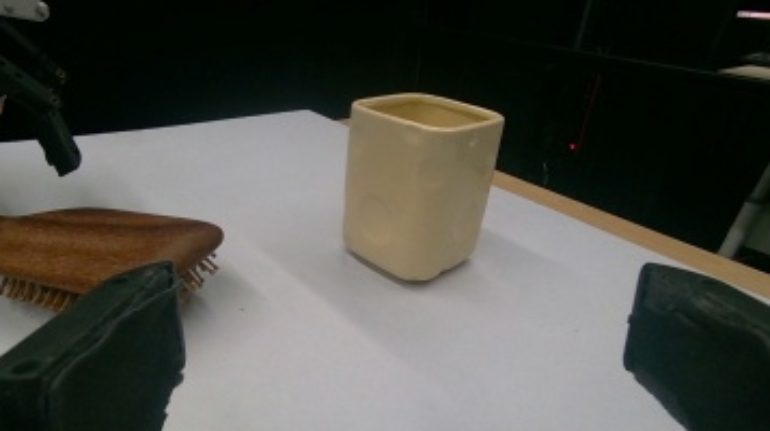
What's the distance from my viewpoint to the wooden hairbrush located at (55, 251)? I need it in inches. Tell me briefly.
Somewhere near 9.5 inches.
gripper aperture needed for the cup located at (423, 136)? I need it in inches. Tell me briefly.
3.8 inches
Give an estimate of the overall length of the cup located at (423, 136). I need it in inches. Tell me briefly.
Best guess, 5.3 inches.
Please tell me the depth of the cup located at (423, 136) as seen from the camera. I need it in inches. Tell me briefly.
About 10.4 inches from the camera.
